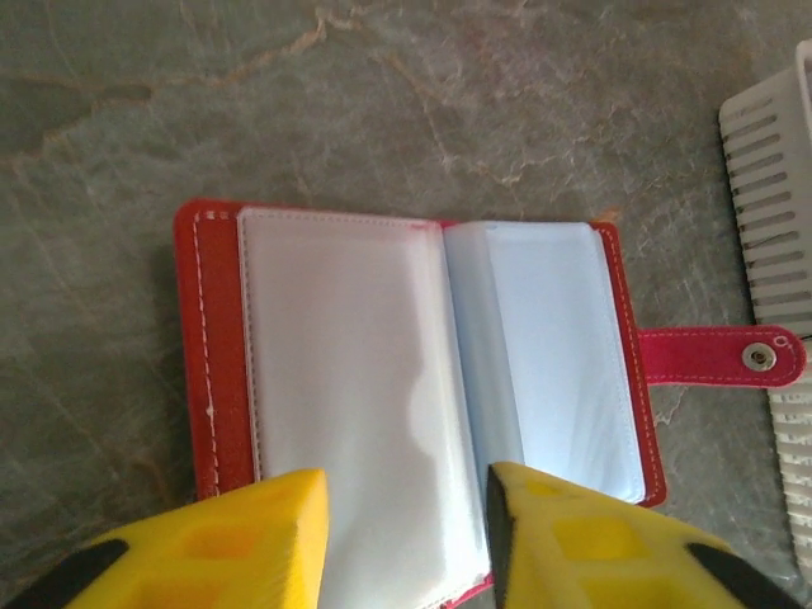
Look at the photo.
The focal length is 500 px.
the card holder near (419, 406) from gripper fingertips (mm) = 31
